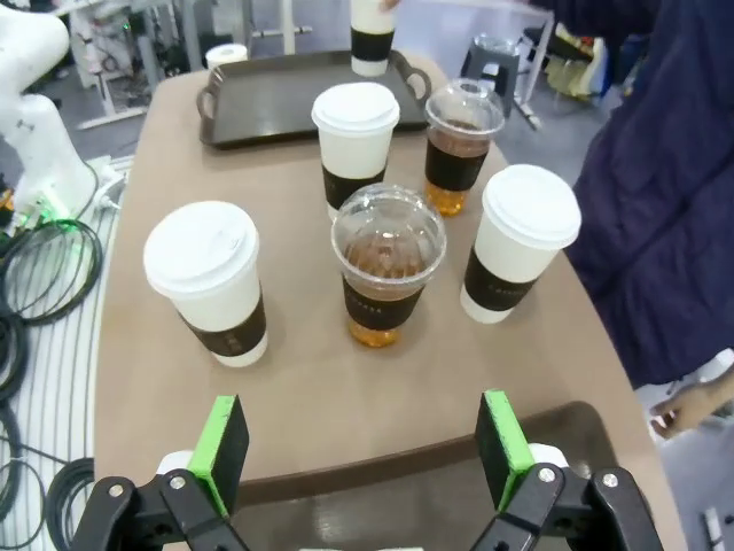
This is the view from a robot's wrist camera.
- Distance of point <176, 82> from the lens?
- 28.6 in
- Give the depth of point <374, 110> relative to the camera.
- 15.1 in
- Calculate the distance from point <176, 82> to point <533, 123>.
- 83.7 in
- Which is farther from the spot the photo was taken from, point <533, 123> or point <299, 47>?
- point <299, 47>
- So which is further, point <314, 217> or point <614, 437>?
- point <314, 217>
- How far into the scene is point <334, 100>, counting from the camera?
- 15.6 in
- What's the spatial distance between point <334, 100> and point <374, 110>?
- 1.8 in
